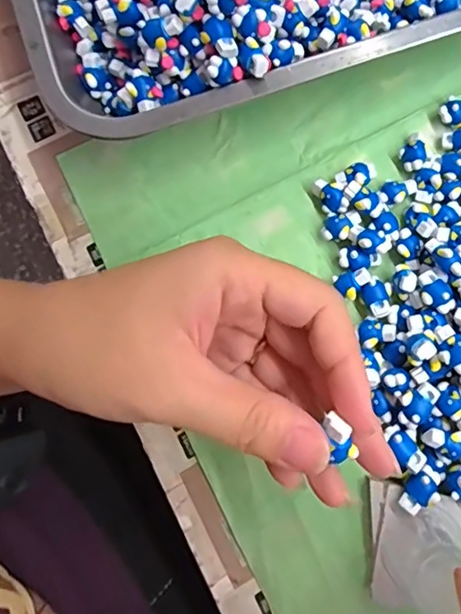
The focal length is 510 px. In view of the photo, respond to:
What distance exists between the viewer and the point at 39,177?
0.969 feet

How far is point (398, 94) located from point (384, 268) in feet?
0.333

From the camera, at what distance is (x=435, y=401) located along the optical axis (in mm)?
235

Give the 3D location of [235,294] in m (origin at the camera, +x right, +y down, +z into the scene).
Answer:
(0.003, -0.005, 0.172)

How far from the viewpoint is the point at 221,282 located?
172mm

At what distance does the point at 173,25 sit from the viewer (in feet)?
0.741

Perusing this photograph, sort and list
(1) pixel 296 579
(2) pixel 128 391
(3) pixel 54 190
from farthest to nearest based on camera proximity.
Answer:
1. (3) pixel 54 190
2. (1) pixel 296 579
3. (2) pixel 128 391

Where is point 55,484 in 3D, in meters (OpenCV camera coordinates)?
(-0.083, 0.085, 0.290)

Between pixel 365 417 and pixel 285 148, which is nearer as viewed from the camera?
pixel 365 417

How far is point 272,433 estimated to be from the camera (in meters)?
0.171

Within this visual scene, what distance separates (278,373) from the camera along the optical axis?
20.1cm

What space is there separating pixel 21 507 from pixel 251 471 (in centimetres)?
11.1

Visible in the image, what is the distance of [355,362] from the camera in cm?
16.8

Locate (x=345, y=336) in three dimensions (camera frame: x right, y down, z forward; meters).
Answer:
(0.039, 0.009, 0.168)

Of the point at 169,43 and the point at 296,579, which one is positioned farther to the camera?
the point at 296,579

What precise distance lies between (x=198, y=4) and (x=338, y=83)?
0.302ft

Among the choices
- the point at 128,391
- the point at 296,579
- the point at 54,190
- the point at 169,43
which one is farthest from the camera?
the point at 54,190

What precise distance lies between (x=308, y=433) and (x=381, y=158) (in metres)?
0.163

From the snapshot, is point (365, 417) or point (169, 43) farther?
point (169, 43)

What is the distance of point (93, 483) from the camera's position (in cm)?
30.0

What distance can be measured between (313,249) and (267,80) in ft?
0.294

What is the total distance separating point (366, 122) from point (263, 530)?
216mm

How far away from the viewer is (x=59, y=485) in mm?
292
